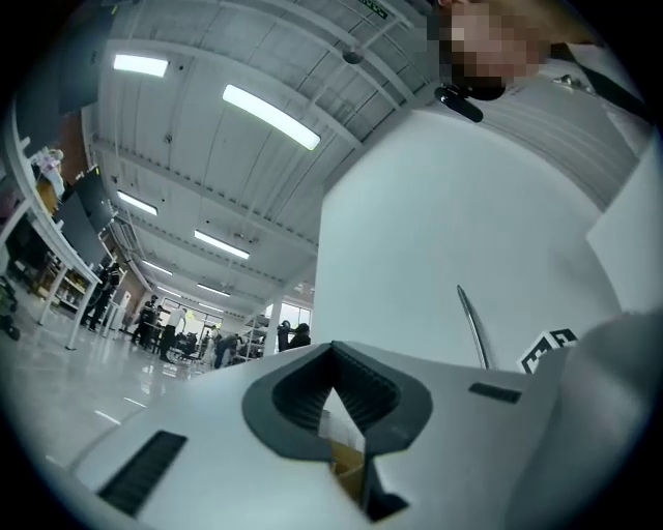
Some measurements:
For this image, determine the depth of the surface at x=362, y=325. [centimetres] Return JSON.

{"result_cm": 70.4}

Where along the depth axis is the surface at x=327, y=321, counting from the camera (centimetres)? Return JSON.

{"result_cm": 91.5}

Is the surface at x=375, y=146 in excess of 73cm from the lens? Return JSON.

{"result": true}

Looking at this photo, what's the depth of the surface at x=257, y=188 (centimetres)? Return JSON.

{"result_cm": 243.4}

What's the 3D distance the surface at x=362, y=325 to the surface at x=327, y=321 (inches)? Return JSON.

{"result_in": 10.8}

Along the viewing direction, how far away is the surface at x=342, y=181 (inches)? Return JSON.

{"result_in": 68.2}

